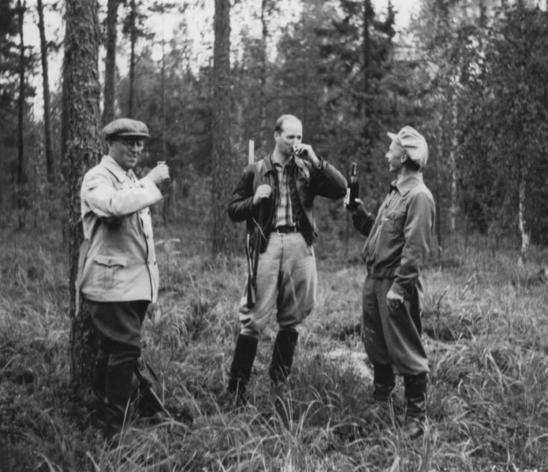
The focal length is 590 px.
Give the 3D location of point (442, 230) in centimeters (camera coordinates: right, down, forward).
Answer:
(499, -16, 1744)

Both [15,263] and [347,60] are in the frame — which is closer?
[15,263]

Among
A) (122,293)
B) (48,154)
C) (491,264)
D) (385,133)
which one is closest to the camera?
(122,293)

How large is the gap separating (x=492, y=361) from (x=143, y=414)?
10.2 feet

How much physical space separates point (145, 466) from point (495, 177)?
10.9 meters

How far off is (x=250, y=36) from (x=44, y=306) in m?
20.0

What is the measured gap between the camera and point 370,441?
13.3 feet

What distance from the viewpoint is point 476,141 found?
40.9 feet

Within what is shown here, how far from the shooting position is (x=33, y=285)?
8.33m

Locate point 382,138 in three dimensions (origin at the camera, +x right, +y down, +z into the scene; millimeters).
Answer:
(3108, -2767, 16797)

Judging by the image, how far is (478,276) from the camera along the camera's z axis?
394 inches

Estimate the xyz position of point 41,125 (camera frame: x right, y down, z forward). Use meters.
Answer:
(-13.65, -6.50, 34.62)

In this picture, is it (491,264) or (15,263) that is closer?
(15,263)

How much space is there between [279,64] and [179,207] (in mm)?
11923

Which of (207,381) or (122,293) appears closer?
(122,293)

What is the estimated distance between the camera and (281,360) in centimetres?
487

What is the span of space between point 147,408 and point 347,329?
9.72 feet

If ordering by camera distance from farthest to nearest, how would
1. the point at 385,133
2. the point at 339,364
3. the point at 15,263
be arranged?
the point at 385,133, the point at 15,263, the point at 339,364

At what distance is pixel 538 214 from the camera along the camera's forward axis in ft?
40.6

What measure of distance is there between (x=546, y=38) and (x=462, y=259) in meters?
4.59

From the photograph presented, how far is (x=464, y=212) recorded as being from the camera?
15359 mm

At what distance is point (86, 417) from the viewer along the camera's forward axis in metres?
4.20

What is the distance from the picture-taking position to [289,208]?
15.9ft
